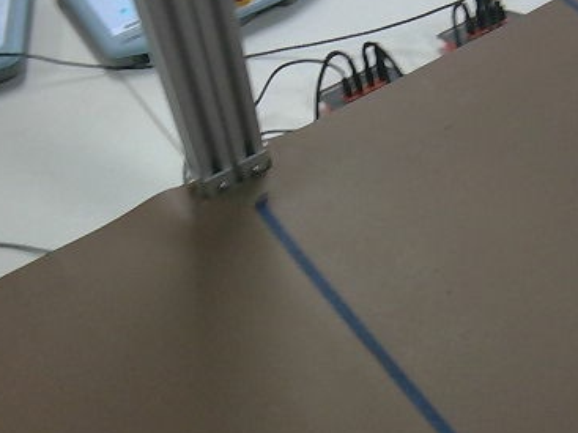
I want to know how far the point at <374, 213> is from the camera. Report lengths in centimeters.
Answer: 61.2
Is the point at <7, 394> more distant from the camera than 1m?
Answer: no
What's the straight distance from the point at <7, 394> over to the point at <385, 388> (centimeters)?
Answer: 26.5
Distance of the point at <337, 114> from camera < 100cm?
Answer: yes
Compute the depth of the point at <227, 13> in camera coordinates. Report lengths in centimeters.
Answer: 53.8
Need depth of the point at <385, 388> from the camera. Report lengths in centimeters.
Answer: 49.5
